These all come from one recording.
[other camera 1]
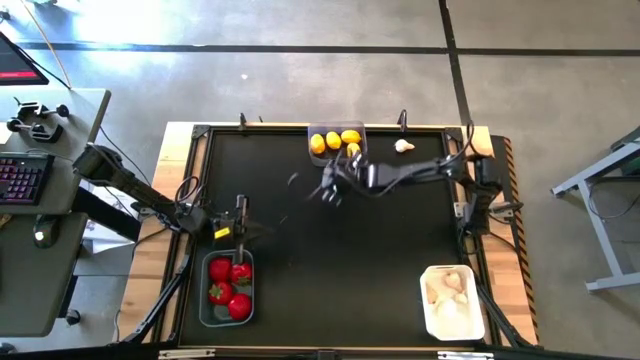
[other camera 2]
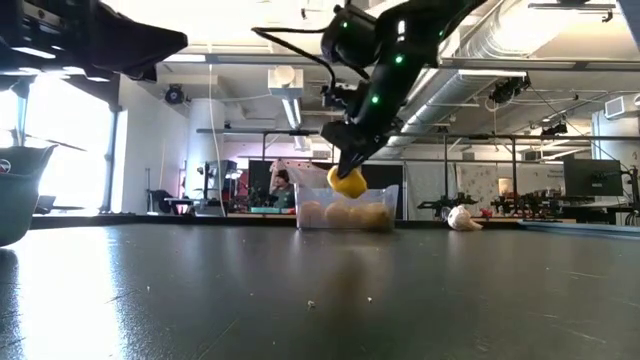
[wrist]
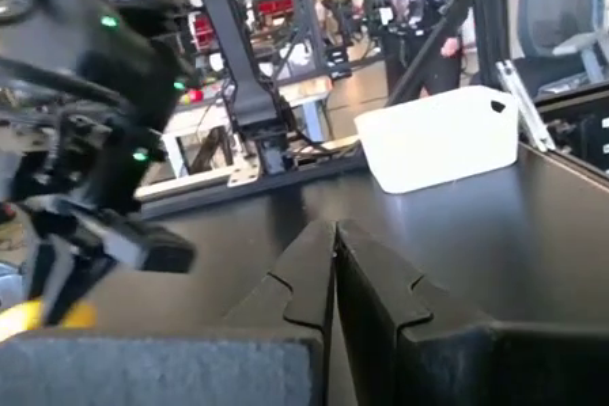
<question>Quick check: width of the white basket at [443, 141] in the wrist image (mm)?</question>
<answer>199 mm</answer>
